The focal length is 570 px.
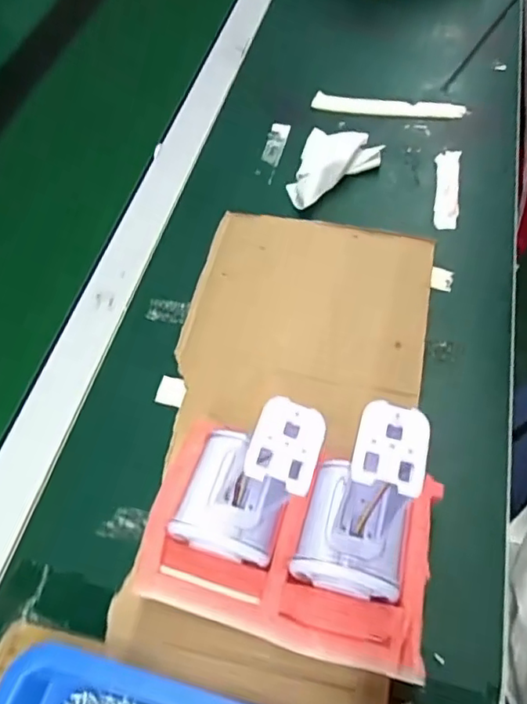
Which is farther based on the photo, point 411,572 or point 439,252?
point 439,252

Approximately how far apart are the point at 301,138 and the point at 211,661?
459mm

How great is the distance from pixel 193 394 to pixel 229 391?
0.026 metres

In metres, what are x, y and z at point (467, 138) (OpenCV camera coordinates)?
(0.199, -0.207, 0.504)

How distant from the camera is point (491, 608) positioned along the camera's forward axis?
34.8cm

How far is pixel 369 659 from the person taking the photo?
29.8 cm

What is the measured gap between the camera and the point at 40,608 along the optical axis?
0.374 metres

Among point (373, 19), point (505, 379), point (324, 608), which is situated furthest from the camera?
point (373, 19)

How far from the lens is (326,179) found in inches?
18.62

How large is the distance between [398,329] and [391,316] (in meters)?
0.013

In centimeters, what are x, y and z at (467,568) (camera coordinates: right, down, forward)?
(12.9, 12.9, 35.9)

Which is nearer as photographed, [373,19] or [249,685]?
[249,685]

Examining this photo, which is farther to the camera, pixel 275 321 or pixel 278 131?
pixel 278 131

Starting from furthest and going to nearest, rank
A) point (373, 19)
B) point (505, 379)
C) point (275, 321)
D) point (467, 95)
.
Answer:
point (373, 19) → point (467, 95) → point (275, 321) → point (505, 379)

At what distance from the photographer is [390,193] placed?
48.1 cm

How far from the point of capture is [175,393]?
0.425 metres

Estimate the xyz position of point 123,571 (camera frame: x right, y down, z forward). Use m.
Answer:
(-0.081, 0.128, 0.378)

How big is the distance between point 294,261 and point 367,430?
26.1 centimetres

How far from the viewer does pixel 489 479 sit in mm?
378

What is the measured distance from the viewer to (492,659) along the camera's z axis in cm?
33.3

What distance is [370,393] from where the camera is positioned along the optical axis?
39.8 cm

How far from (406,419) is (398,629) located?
0.133 meters
